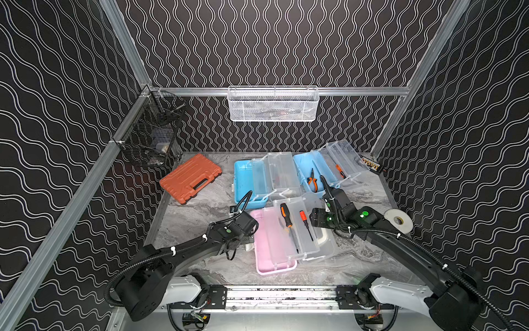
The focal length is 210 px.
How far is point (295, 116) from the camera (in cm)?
91.6
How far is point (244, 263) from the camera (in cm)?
84.1
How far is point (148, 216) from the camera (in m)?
0.977
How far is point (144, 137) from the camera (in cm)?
94.0
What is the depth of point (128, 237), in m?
0.818
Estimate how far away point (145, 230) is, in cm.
94.2
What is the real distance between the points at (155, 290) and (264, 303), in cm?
47.0
